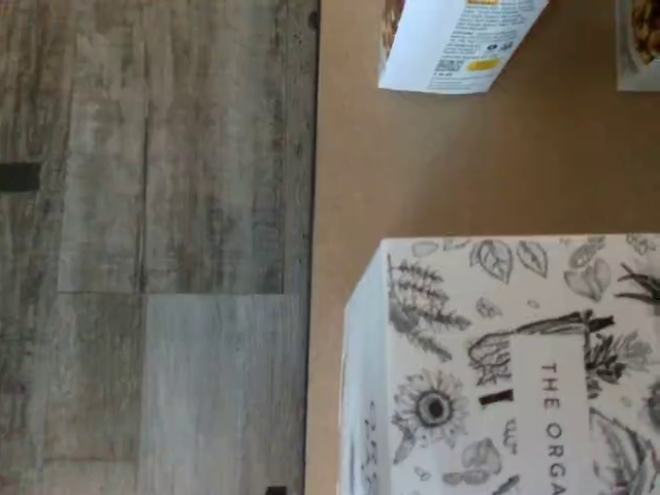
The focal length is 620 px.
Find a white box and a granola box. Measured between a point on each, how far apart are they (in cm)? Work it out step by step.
White box: at (500, 366), depth ≈ 12.5 cm
Granola box: at (450, 46), depth ≈ 27.6 cm
Offset in the image plane ≈ 11.6 cm
Depth offset = 27.6 − 12.5 = 15.1 cm
Total distance = √(offset in the image plane² + depth offset²) = √(11.6² + 15.1²) = 19.0 cm
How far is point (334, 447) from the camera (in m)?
0.30
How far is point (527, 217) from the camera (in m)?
0.32
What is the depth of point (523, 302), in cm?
12.7
